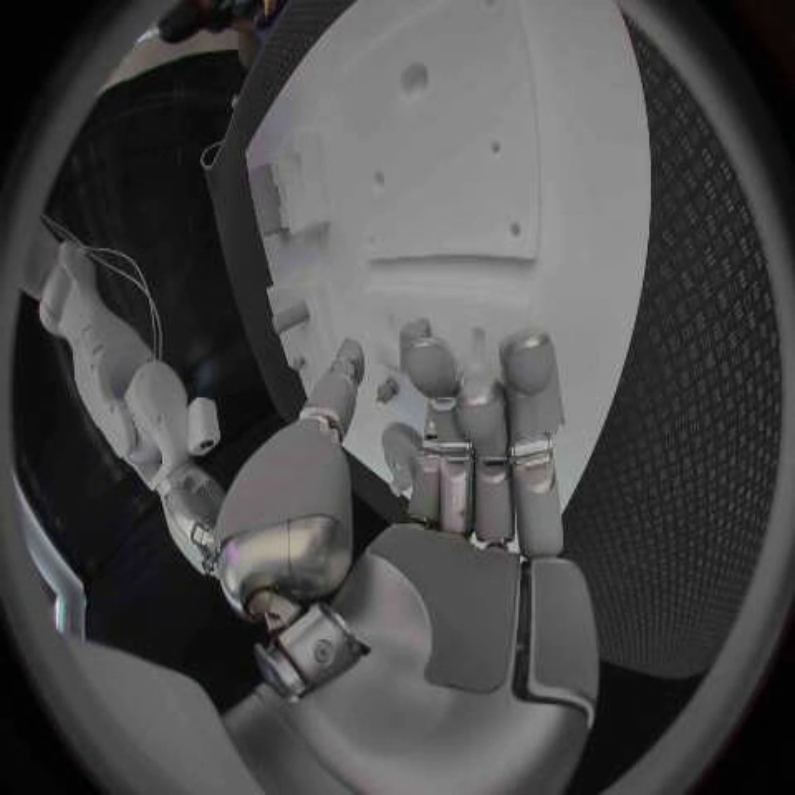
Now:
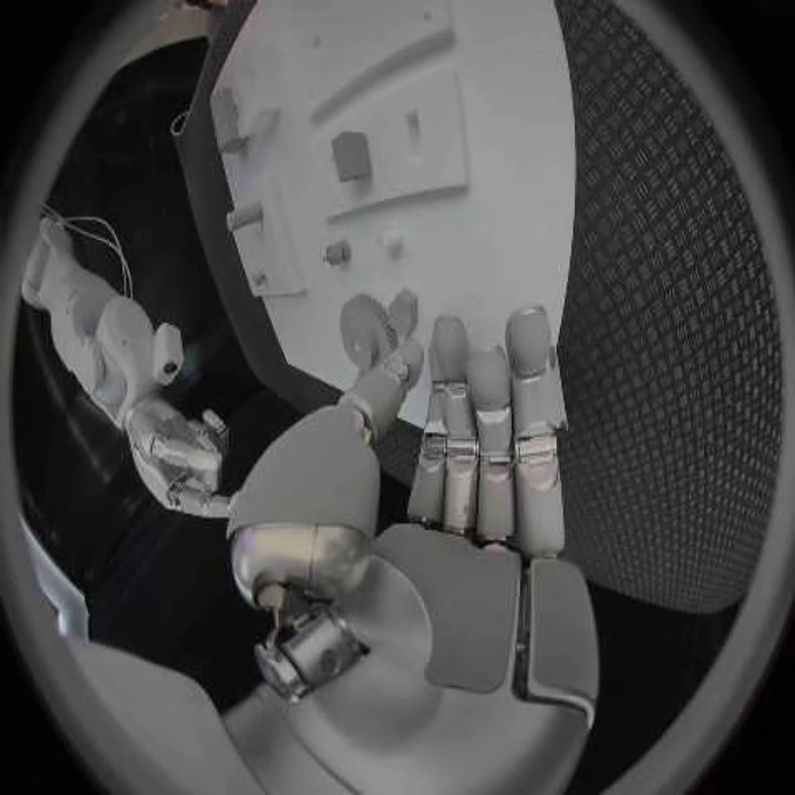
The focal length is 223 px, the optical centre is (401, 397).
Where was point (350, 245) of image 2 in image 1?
[397, 384]
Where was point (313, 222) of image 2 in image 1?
[362, 347]
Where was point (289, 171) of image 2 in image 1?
[338, 288]
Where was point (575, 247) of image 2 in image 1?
[586, 459]
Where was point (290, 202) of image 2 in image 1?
[338, 316]
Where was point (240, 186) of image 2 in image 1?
[280, 262]
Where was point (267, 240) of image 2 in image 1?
[310, 337]
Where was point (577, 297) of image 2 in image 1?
[579, 486]
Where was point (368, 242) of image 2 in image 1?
[417, 394]
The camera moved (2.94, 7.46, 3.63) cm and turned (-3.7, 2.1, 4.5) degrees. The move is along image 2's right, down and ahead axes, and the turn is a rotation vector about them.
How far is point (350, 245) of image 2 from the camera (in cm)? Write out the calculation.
In image 1: (397, 384)
Lens distortion: too large to triangulate
Depth ≈ 15.6 cm
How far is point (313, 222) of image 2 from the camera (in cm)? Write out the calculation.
In image 1: (362, 347)
Lens distortion: too large to triangulate
Depth ≈ 16.2 cm
